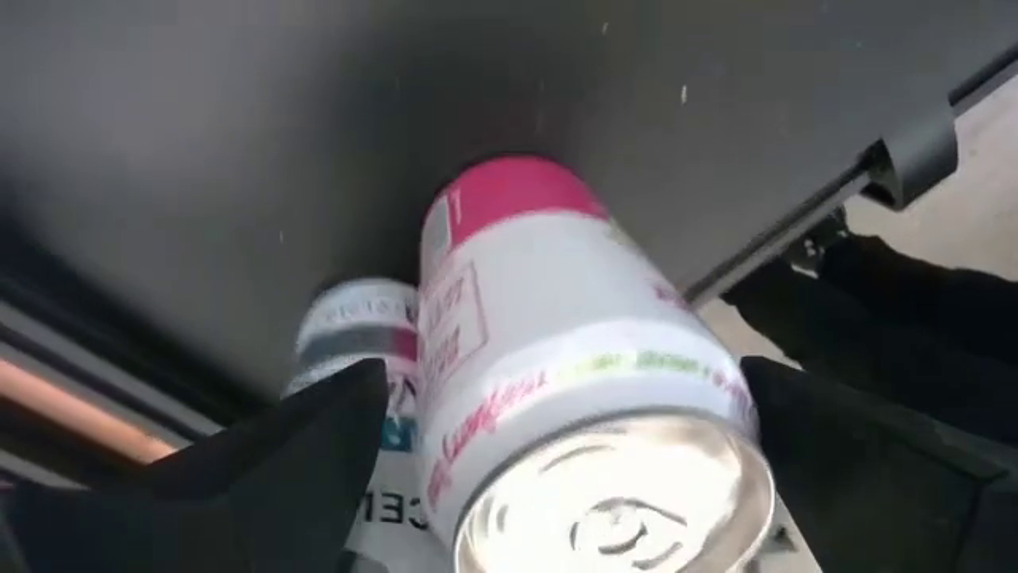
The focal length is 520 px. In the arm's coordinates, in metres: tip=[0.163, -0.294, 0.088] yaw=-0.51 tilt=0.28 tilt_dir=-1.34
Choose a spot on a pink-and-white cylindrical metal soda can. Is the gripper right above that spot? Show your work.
Pink-and-white cylindrical metal soda can: pixel (575, 382)
Going straight down, the gripper lands at: (560, 382)
Error right in the image ≈ -0.005 m, ignoring height (the point only appears right of the landing spot because of the viewpoint)
Error up in the image ≈ 0.020 m
Image right, in the arm's axes = (cos(yaw), sin(yaw)) = (cos(-0.51), sin(-0.51)) = (0.873, -0.488)
Image up, in the arm's axes = (-sin(yaw), cos(yaw)) = (0.488, 0.873)
Move = error right × image right + error up × image up = -0.005 × (0.873, -0.488) + 0.020 × (0.488, 0.873) = (0.005, 0.020) m
Target = tip + move = (0.163, -0.294) + (0.005, 0.020) = (0.168, -0.274) m
Distance to move = √(0.005² + 0.020²) = 0.021 m
Lined up (within 0.02 m)? 0.021 ≥ 0.02, so no
